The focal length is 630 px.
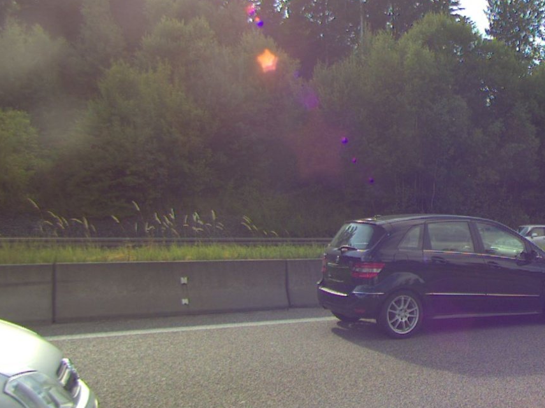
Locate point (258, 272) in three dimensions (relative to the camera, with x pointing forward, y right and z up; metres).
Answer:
(7.53, -0.15, -0.77)

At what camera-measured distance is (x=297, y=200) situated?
3746 centimetres

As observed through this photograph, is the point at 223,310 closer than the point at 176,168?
Yes

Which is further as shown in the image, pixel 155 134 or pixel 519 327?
pixel 155 134

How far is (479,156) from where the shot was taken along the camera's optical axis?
38210 millimetres

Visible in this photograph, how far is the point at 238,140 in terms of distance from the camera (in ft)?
119

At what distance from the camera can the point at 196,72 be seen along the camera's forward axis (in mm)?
39684

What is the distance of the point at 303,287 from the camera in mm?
7516

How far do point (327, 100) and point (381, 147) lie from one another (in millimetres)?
4068

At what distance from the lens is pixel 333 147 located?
3500 cm

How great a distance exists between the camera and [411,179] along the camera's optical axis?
37.5 metres

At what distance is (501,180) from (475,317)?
119 ft

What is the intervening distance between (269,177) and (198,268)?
28.1m

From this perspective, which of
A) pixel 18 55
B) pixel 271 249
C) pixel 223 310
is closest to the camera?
pixel 271 249

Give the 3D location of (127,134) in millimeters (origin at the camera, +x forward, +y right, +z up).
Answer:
(32245, -6761, 3200)

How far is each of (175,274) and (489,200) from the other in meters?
32.1

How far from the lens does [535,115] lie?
4137 centimetres

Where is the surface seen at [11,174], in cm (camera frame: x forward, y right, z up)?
(3156, -1154, 128)

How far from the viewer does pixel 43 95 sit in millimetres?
49782

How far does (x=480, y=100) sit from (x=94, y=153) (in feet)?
75.3

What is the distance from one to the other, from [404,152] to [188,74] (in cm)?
1287

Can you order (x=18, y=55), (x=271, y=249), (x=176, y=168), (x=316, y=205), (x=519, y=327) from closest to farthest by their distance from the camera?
1. (x=271, y=249)
2. (x=519, y=327)
3. (x=176, y=168)
4. (x=316, y=205)
5. (x=18, y=55)

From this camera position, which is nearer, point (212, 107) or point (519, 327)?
point (519, 327)
